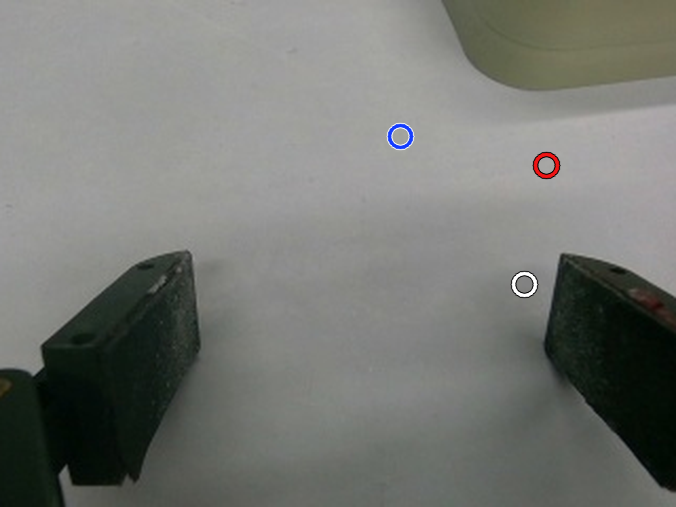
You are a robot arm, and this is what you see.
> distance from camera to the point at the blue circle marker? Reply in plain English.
It's 0.132 metres away.
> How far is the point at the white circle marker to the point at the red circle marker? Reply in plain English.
Estimated: 0.038 metres.
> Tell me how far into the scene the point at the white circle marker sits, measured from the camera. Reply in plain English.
Looks like 0.110 metres.
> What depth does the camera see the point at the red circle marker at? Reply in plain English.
The point at the red circle marker sits about 0.127 metres away.
